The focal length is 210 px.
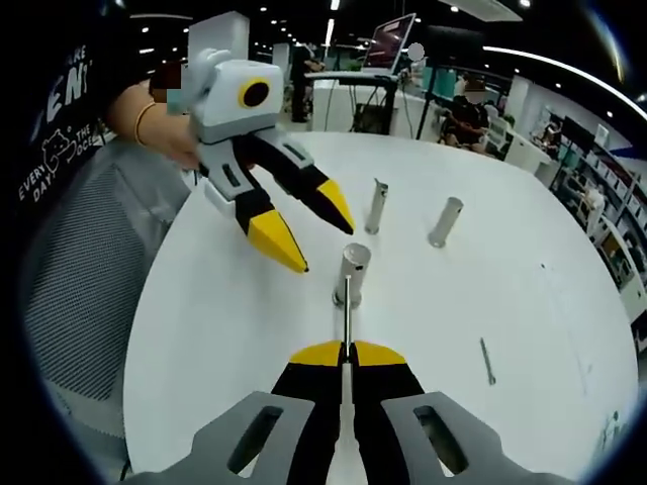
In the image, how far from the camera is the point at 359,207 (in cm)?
28.9

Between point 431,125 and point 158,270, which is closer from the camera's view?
point 158,270

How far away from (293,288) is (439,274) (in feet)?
0.516

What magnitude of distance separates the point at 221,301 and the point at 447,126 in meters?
2.484

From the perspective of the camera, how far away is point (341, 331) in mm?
171

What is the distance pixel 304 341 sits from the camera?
0.532ft

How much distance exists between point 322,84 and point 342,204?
90.75 inches

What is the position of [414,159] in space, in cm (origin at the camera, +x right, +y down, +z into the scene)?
(17.8, -20.0, 43.8)

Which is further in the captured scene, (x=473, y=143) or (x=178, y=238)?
(x=473, y=143)

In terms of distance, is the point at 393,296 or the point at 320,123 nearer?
the point at 393,296

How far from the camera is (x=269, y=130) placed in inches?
6.77

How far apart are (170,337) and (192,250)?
0.111 m

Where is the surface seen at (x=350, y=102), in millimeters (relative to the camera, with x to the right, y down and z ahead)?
(117, -1298, 1611)

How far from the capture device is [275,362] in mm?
147

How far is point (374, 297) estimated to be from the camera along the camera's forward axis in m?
0.196

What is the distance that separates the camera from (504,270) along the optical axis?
22.9cm

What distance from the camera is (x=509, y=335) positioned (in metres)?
0.165

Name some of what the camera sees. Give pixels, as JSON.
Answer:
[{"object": "cotter pin", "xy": [348, 313]}]
